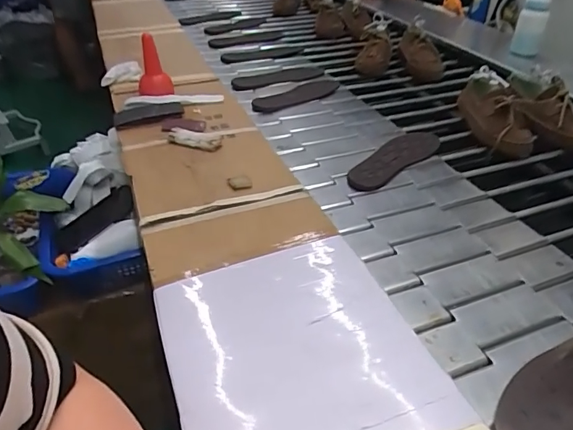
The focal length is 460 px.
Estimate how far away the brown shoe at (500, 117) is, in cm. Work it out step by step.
Opposite edges: (475, 71), (519, 158)
Real size across the line of sight ≈ 20.6 cm
Apparent size = √((519 − 475)² + (158 − 71)²) = 97 px
Depth = focal length × real size ÷ apparent size = 460 × 20.6 ÷ 97 = 97.7 cm
